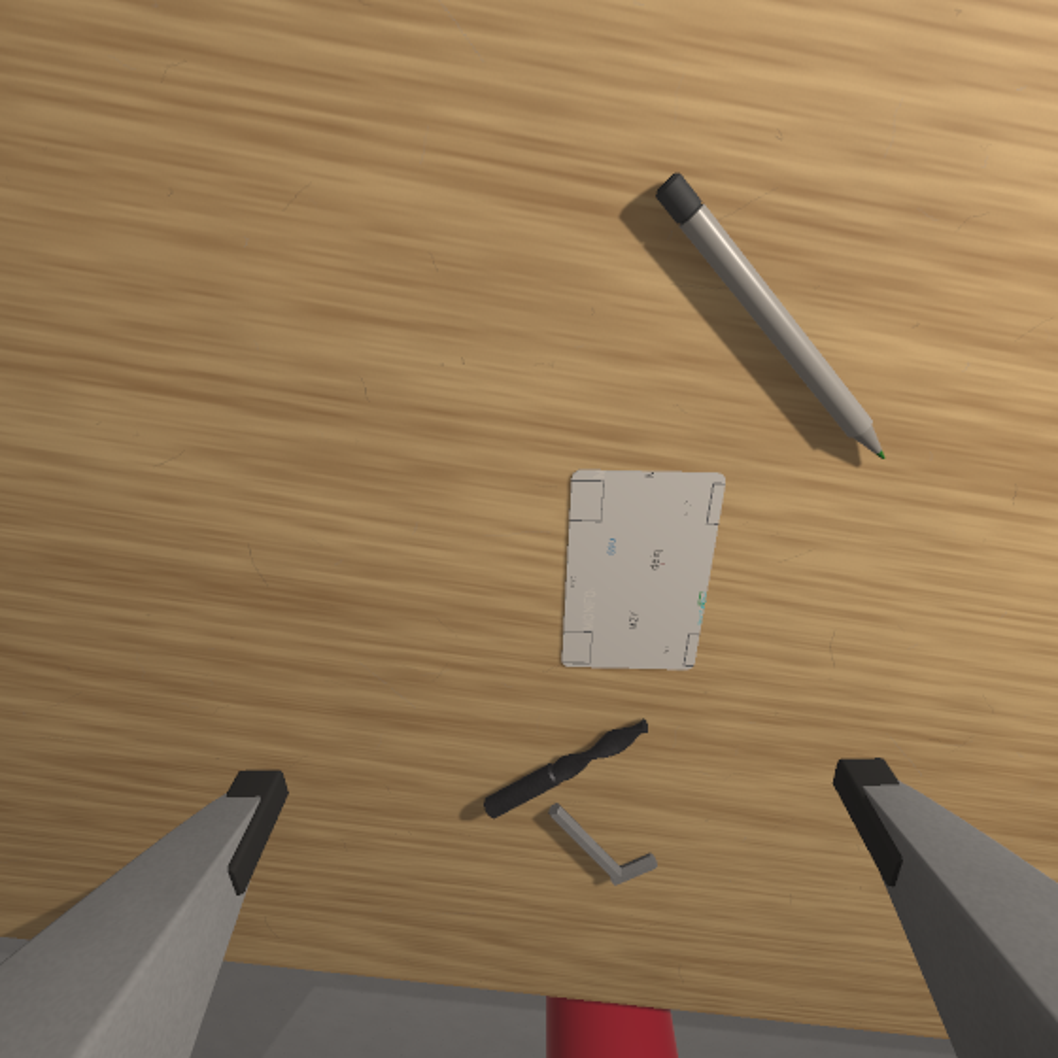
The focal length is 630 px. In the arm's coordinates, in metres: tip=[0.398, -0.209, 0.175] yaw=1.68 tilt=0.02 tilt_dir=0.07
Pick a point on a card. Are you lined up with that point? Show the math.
Card: at (639, 567)
Going straight down, the gripper lands at: (548, 514)
Offset right in the image: about 0.034 m
Offset up in the image: about -0.023 m
Image right, in the arm's axes = (cos(yaw), sin(yaw)) = (cos(1.68), sin(1.68)) = (-0.109, 0.994)
Image up, in the arm's axes = (-sin(yaw), cos(yaw)) = (-0.994, -0.109)
Move = offset right * image right + offset up * image up = 0.034 * (-0.109, 0.994) + (-0.023) * (-0.994, -0.109) = (0.019, 0.036) m
New position = tip + move = (0.398, -0.209) + (0.019, 0.036) = (0.417, -0.173) m
Length of the move = sqrt(0.019^2 + 0.036^2) = 0.041 m
Lined up (within 0.02 m)? 0.041 >= 0.02, so no
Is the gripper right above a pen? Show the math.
Pen: at (766, 308)
Going straight down, the gripper lands at: (548, 514)
Offset right in the image: about 0.067 m
Offset up in the image: about 0.069 m
Image right, in the arm's axes = (cos(yaw), sin(yaw)) = (cos(1.68), sin(1.68)) = (-0.109, 0.994)
Image up, in the arm's axes = (-sin(yaw), cos(yaw)) = (-0.994, -0.109)
Move = offset right * image right + offset up * image up = 0.067 * (-0.109, 0.994) + 0.069 * (-0.994, -0.109) = (-0.076, 0.059) m
New position = tip + move = (0.398, -0.209) + (-0.076, 0.059) = (0.322, -0.150) m
Length of the move = sqrt((-0.076)^2 + 0.059^2) = 0.096 m
Lined up (within 0.02 m)? 0.096 >= 0.02, so no
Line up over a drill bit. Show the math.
Drill bit: at (560, 769)
Going straight down, the gripper lands at: (548, 514)
Offset right in the image: about 0.001 m
Offset up in the image: about -0.121 m
Image right, in the arm's axes = (cos(yaw), sin(yaw)) = (cos(1.68), sin(1.68)) = (-0.109, 0.994)
Image up, in the arm's axes = (-sin(yaw), cos(yaw)) = (-0.994, -0.109)
Move = offset right * image right + offset up * image up = 0.001 * (-0.109, 0.994) + (-0.121) * (-0.994, -0.109) = (0.120, 0.014) m
New position = tip + move = (0.398, -0.209) + (0.120, 0.014) = (0.518, -0.195) m
Length of the move = sqrt(0.120^2 + 0.014^2) = 0.121 m
Lined up before moving (within 0.02 m)? 0.121 >= 0.02, so no
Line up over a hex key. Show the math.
Hex key: at (597, 853)
Going straight down, the gripper lands at: (548, 514)
Offset right in the image: about 0.018 m
Offset up in the image: about -0.177 m
Image right, in the arm's axes = (cos(yaw), sin(yaw)) = (cos(1.68), sin(1.68)) = (-0.109, 0.994)
Image up, in the arm's axes = (-sin(yaw), cos(yaw)) = (-0.994, -0.109)
Move = offset right * image right + offset up * image up = 0.018 * (-0.109, 0.994) + (-0.177) * (-0.994, -0.109) = (0.174, 0.037) m
New position = tip + move = (0.398, -0.209) + (0.174, 0.037) = (0.572, -0.172) m
Length of the move = sqrt(0.174^2 + 0.037^2) = 0.178 m
Lined up before moving (within 0.02 m)? 0.178 >= 0.02, so no
